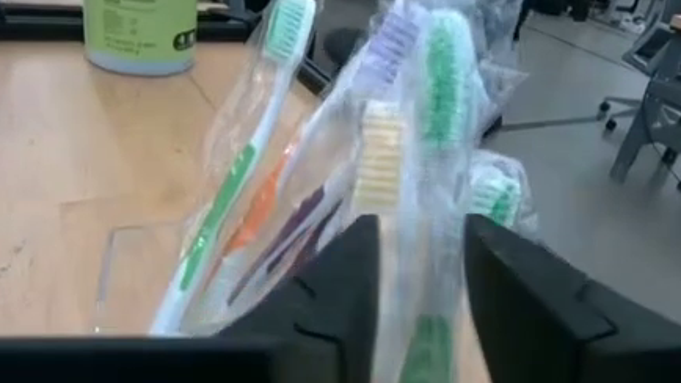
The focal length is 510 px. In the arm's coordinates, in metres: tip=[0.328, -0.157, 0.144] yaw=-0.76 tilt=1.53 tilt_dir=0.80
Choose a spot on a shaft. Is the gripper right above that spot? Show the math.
Shaft: pixel (416, 324)
Going straight down, the gripper lands at: (419, 234)
Gap right in the image: about 0.002 m
Gap up in the image: about -0.009 m
Image right, in the arm's axes = (cos(yaw), sin(yaw)) = (cos(-0.76), sin(-0.76)) = (0.725, -0.689)
Image up, in the arm's axes = (-sin(yaw), cos(yaw)) = (0.689, 0.725)
Move = gap right * image right + gap up * image up = 0.002 * (0.725, -0.689) + (-0.009) * (0.689, 0.725) = (-0.005, -0.008) m
Goal = tip + move = (0.328, -0.157) + (-0.005, -0.008) = (0.323, -0.165) m
Distance to move = sqrt((-0.005)^2 + (-0.008)^2) = 0.009 m
Lined up (within 0.02 m)? 0.009 < 0.02, so yes
